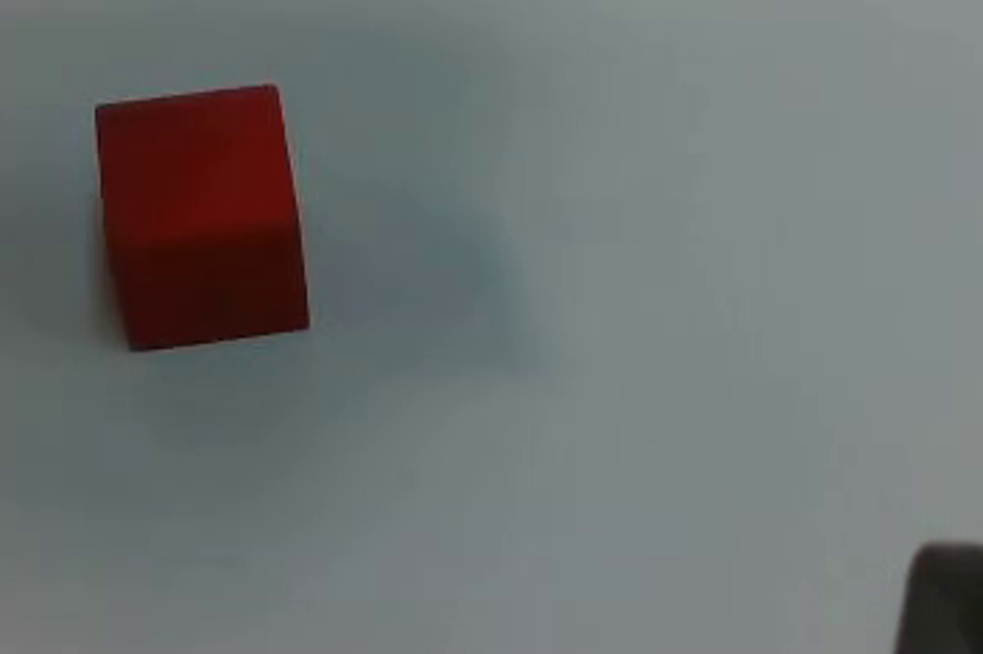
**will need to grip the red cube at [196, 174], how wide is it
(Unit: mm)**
Close to 49 mm.

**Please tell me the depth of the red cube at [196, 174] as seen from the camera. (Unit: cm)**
Somewhere near 43.4 cm.

